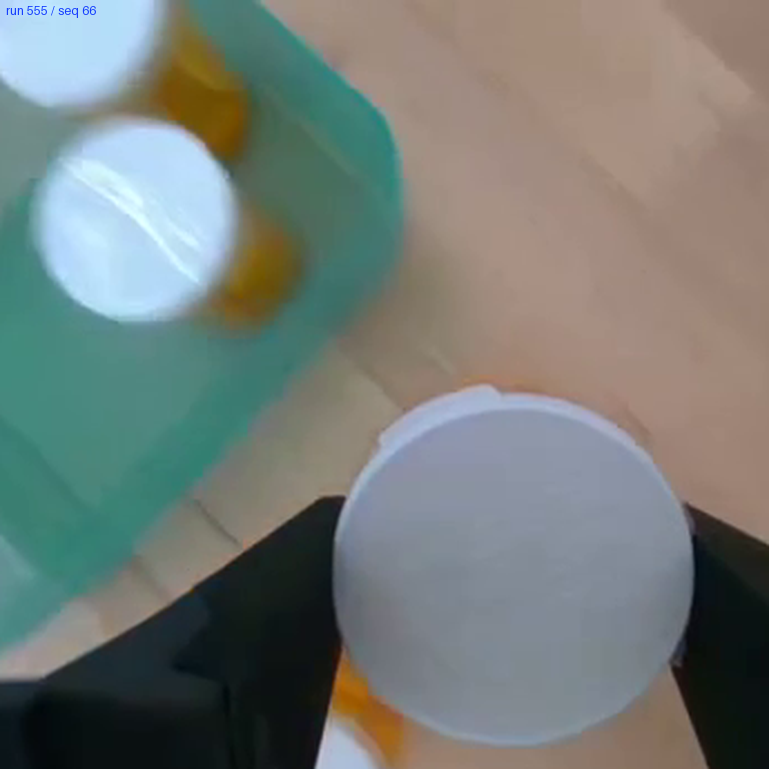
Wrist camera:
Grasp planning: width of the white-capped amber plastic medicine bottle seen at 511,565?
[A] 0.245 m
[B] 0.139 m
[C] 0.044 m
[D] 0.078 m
C
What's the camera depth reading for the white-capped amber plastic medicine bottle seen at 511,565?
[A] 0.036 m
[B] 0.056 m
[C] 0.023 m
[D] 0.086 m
D
